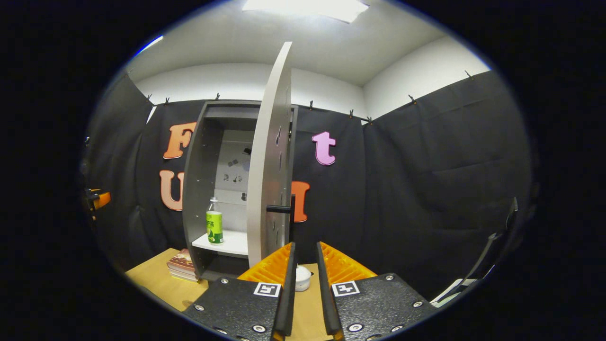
What's the distance to the spot at <322, 222> from the camera position? Reply in plain English.
=> The distance between the camera and the spot at <322, 222> comes out to 1.040 metres.
What's the distance to the spot at <329, 152> from the camera position? Reply in plain English.
=> The distance between the camera and the spot at <329, 152> comes out to 1.191 metres.
What's the distance to the spot at <363, 223> from the camera position? Reply in plain English.
=> The distance between the camera and the spot at <363, 223> comes out to 1.139 metres.
What's the distance to the spot at <223, 213> from the camera position? Reply in plain English.
=> The distance between the camera and the spot at <223, 213> comes out to 0.719 metres.
What's the distance to the spot at <313, 90> from the camera position? Reply in plain English.
=> The distance between the camera and the spot at <313, 90> comes out to 1.895 metres.
What's the distance to the spot at <313, 85> from the camera position? Reply in plain English.
=> The distance between the camera and the spot at <313, 85> comes out to 1.919 metres.
